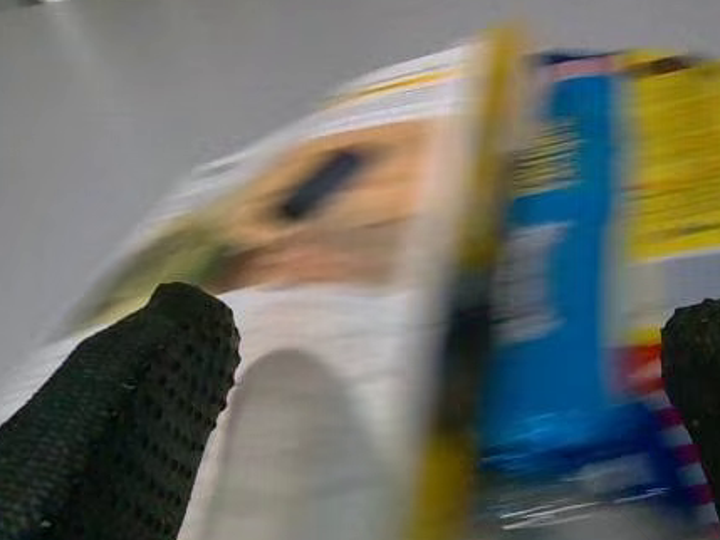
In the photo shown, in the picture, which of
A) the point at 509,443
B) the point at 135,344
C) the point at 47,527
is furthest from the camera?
the point at 509,443

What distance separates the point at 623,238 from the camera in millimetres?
153

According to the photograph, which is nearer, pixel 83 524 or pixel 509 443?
pixel 83 524

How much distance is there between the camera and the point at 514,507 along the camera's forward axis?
0.408ft

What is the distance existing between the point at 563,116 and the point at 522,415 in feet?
0.350

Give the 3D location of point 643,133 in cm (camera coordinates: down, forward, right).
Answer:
(-3.8, 18.3, 7.8)

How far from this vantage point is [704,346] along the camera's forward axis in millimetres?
86

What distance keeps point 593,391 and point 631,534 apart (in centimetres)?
2.6

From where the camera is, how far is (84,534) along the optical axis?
0.064 metres

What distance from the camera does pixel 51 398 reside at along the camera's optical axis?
0.070 metres

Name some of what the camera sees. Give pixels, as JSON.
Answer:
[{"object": "carton", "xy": [321, 252]}]

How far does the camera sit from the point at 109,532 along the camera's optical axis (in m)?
0.068

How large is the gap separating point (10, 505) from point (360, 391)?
0.070m

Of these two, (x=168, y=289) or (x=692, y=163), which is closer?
(x=168, y=289)

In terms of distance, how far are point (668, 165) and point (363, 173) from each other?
7.9 centimetres

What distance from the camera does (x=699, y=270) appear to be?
0.460ft

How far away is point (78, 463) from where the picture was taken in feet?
0.207

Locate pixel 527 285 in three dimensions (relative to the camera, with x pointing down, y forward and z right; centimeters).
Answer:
(0.3, 14.6, 3.7)
